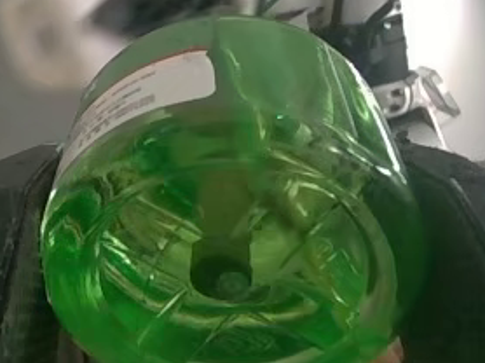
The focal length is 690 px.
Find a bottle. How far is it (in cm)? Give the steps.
Pixel: (231, 243)
Opposite edges: (42, 251), (403, 172)
Apparent size = sqrt((403 - 42)^2 + (251 - 172)^2) = 370 px
Physical size ≈ 4.0 cm
Distance from the camera = focal length * physical size / apparent size = 690 * 4.0 / 370 = 7.5 cm
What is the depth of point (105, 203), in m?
0.075
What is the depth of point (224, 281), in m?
0.078
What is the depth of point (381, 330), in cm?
7.9
